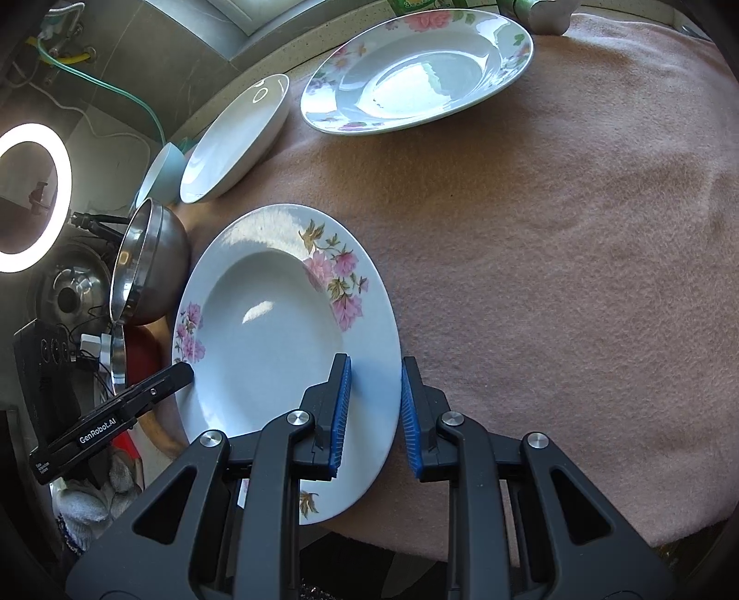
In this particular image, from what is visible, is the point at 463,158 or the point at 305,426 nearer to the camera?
the point at 305,426

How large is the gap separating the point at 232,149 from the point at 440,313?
316mm

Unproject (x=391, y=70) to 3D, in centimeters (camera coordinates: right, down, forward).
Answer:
(1.8, -19.4, 19.4)

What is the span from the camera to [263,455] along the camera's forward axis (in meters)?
0.061

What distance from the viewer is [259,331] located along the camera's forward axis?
179 mm

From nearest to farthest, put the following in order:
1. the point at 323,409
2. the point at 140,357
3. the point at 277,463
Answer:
the point at 277,463 < the point at 323,409 < the point at 140,357

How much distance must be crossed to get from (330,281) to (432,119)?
9.6 cm

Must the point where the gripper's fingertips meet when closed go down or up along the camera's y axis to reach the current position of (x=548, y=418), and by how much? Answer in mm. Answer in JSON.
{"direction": "down", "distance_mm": 21}

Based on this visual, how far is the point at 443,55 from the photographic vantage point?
0.174 m

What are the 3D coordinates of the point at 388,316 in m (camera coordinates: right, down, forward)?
(0.007, 0.010, 0.119)

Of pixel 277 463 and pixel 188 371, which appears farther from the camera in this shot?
pixel 188 371

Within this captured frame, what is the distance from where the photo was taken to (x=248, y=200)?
232 mm

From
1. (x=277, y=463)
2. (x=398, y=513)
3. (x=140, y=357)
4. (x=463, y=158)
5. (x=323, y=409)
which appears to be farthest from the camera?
(x=140, y=357)

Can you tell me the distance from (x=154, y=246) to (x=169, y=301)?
6.3 centimetres

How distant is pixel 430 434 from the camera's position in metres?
0.074

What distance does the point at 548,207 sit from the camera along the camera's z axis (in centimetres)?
12.0

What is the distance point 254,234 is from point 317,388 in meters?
0.122

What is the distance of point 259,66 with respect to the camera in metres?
0.352

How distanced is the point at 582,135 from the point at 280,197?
220 mm

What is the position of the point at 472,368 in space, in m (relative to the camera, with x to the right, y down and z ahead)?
(0.047, 0.036, 0.123)

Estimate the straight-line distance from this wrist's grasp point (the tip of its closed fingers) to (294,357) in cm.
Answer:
5.7

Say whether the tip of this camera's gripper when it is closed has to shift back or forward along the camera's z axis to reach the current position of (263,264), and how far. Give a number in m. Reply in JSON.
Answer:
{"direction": "forward", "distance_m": 0.045}

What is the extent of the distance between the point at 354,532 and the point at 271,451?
0.410 feet

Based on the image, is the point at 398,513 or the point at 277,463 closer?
the point at 277,463

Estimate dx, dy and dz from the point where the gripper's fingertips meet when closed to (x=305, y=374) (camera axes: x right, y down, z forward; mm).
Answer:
(-38, 11, 26)

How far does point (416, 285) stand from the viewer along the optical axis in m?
0.145

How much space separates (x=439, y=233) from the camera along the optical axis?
14.5 cm
